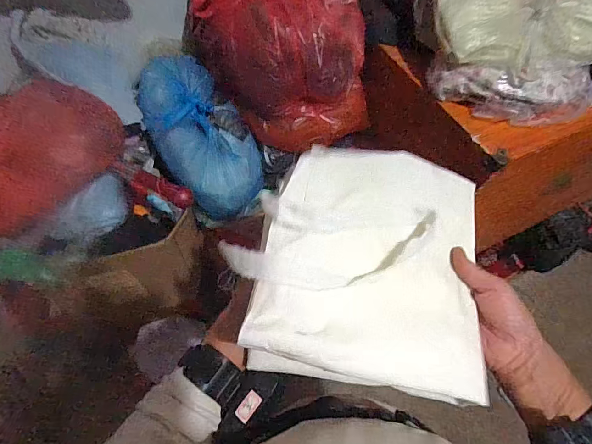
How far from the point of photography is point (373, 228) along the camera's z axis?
1.173 feet

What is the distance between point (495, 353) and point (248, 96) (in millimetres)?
583

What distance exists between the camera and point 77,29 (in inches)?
24.62

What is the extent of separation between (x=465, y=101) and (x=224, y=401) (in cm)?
54.1

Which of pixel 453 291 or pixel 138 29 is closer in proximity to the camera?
pixel 453 291

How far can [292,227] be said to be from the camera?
32.8cm

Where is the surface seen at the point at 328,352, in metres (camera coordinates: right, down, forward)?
(0.027, 0.108, 0.297)

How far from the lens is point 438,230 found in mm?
369

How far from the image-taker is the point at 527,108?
53.8 centimetres

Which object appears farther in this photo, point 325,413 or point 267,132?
point 267,132

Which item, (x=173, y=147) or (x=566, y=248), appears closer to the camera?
(x=173, y=147)

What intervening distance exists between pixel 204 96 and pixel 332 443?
1.970ft

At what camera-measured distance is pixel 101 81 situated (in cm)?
61.1

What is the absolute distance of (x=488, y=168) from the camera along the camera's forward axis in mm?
552

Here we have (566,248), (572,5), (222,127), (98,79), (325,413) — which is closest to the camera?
(325,413)

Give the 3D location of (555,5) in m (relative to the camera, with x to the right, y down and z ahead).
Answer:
(0.377, -0.314, 0.521)

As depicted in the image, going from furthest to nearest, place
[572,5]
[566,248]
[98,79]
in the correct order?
[566,248] > [98,79] > [572,5]

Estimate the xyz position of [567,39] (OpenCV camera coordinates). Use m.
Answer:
(0.390, -0.263, 0.516)

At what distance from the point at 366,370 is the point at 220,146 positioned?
499mm

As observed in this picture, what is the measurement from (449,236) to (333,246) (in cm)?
13.3

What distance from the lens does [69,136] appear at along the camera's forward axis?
0.558 metres

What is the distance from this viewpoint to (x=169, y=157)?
0.669m

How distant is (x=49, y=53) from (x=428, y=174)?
25.43 inches
